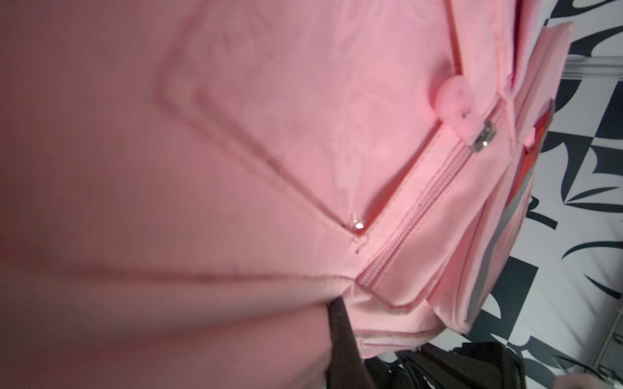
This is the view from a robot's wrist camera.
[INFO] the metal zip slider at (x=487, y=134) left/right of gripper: right
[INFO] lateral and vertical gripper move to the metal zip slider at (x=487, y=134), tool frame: 74 mm right and 64 mm up
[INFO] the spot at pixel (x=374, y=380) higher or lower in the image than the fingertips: lower
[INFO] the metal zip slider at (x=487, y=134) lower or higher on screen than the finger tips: higher
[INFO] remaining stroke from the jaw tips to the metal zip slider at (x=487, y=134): 32 mm
